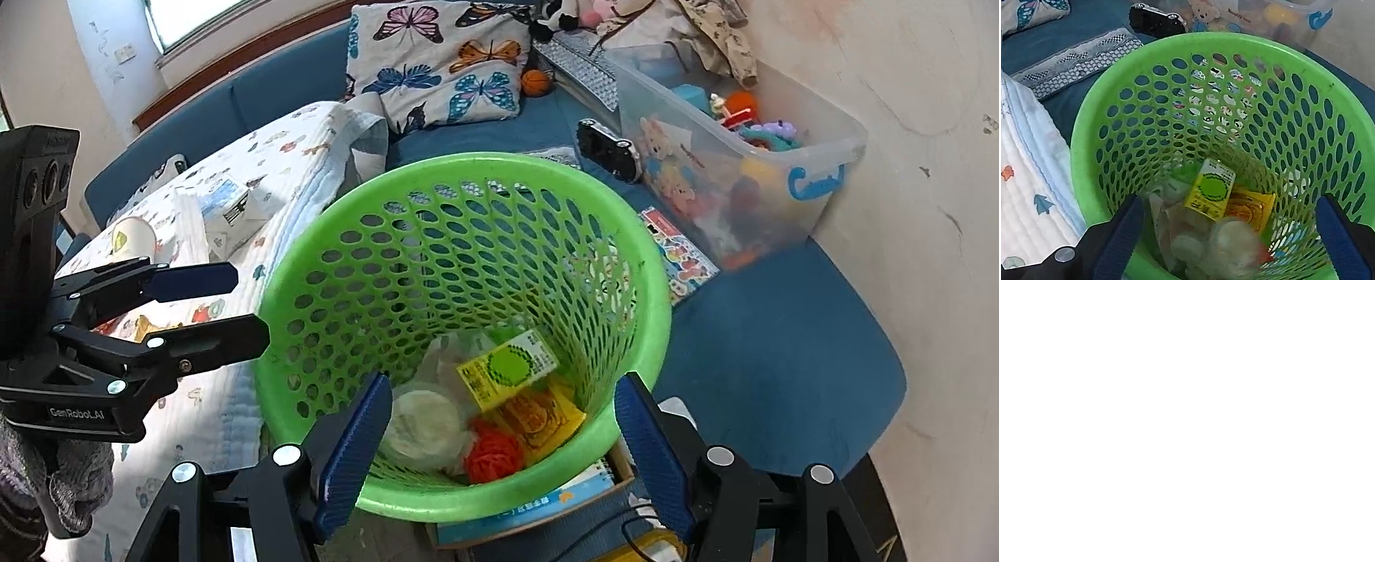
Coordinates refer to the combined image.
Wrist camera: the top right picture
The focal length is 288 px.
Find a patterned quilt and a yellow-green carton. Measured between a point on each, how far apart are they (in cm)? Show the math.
Patterned quilt: at (1010, 180), depth ≈ 16.4 cm
Yellow-green carton: at (1212, 189), depth ≈ 38.7 cm
Difference in the image plane ≈ 14.8 cm
Depth difference = 38.7 − 16.4 = 22.3 cm
Straight-line distance = √(difference in the image plane² + depth difference²) = √(14.8² + 22.3²) = 26.8 cm
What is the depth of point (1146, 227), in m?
0.34
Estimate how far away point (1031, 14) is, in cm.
73.3
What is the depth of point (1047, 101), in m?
0.59
